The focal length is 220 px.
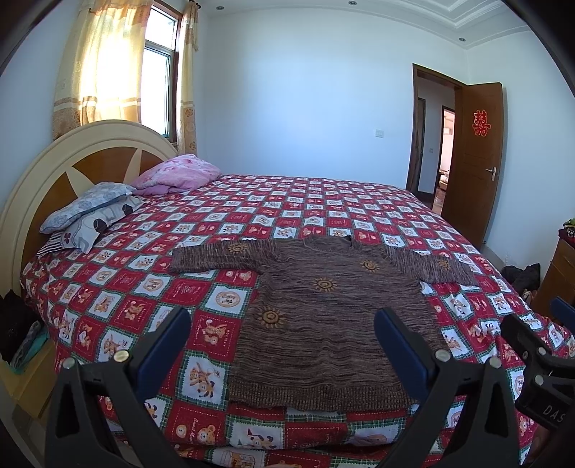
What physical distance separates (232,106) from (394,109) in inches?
72.58

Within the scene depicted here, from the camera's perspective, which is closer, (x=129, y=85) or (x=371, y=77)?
(x=129, y=85)

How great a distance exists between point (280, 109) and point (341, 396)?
2.491m

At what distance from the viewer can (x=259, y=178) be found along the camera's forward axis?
154.3 centimetres

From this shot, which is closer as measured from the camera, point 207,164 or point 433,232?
point 433,232

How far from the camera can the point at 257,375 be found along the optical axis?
292 mm

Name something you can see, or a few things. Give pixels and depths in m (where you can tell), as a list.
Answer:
- round headboard (72,169)
- red checked quilt (251,223): 0.781 m
- small brown knitted sweater (323,317): 0.389 m

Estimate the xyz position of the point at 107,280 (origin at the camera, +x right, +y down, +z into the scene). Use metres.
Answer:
(-0.447, 0.090, 0.430)

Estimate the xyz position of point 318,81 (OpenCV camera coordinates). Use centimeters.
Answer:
(40.1, -178.2, 188.2)

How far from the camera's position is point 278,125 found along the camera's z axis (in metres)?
2.159

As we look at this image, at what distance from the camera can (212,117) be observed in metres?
2.144

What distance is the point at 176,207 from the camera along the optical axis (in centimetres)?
95.2

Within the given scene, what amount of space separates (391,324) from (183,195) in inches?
48.64

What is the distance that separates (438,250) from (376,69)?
2.334 meters

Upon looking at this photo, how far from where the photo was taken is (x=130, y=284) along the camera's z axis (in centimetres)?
43.3

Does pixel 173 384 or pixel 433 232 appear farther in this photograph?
pixel 433 232

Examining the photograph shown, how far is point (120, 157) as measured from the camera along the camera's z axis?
1.045 metres

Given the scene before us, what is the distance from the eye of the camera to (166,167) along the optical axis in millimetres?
1244
